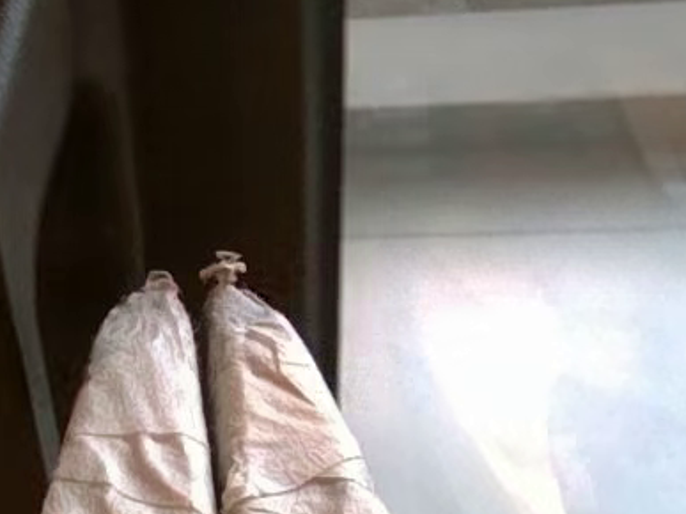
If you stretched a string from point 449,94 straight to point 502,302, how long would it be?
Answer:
around 0.29m
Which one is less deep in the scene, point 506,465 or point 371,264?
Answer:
point 506,465
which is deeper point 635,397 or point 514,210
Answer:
point 514,210
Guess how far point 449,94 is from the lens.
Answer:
around 1.65m
